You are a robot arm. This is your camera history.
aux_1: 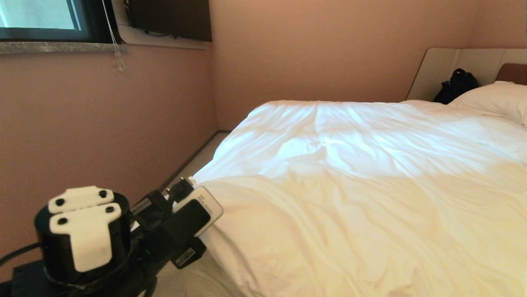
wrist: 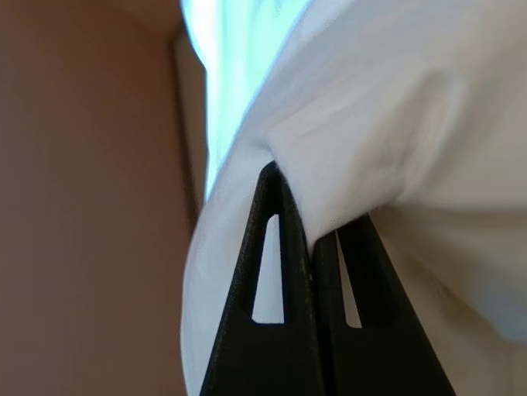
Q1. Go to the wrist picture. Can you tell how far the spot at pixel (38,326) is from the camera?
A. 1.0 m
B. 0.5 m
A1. A

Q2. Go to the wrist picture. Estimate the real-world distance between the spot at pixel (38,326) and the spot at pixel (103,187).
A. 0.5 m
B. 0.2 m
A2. A

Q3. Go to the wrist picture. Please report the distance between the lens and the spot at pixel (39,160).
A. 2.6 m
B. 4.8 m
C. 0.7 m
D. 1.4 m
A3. D

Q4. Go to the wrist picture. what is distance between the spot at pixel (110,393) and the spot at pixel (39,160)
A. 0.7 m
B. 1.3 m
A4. A

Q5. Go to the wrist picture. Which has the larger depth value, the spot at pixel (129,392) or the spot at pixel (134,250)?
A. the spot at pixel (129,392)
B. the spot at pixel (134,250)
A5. B

